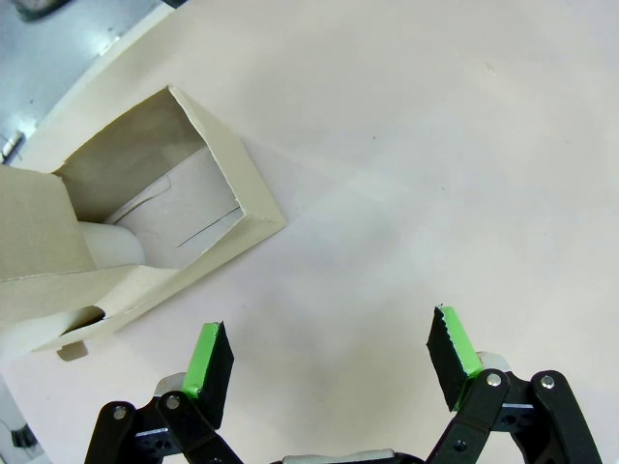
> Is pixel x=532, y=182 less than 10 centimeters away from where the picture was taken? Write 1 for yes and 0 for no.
0
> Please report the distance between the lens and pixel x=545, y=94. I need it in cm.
22.2 centimeters.
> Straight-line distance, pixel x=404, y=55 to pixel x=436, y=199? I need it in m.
0.116 meters.
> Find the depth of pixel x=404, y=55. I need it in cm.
24.0 centimeters.
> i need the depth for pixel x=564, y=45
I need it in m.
0.219 meters.
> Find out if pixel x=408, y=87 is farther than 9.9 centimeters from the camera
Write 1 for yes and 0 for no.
1
